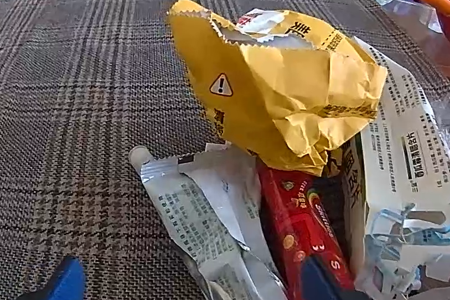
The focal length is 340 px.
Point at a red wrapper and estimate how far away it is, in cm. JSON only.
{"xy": [299, 223], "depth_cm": 16.0}
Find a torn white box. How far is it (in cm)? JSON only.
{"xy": [405, 201], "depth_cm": 14.9}
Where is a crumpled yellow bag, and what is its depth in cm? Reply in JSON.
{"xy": [282, 89], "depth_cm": 13.0}
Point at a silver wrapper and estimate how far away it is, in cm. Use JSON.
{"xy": [222, 246], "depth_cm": 15.6}
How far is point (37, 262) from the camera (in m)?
0.181
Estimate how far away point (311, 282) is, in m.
0.098
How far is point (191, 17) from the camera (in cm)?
14.0
